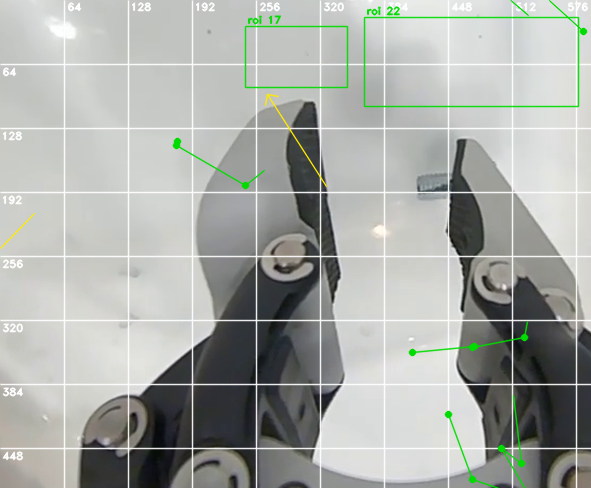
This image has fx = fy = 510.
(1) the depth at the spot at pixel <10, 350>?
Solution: 7.0 inches
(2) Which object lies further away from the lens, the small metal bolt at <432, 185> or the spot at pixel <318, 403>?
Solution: the small metal bolt at <432, 185>
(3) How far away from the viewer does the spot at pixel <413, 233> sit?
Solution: 5.9 inches
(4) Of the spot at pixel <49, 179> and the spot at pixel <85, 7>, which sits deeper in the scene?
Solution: the spot at pixel <49, 179>
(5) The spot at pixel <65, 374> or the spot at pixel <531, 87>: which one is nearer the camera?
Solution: the spot at pixel <531, 87>
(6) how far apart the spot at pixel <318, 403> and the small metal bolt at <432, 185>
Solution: 2.6 inches
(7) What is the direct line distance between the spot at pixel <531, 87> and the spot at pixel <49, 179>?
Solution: 4.9 inches
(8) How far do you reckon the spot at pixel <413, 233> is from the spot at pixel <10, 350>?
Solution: 5.1 inches
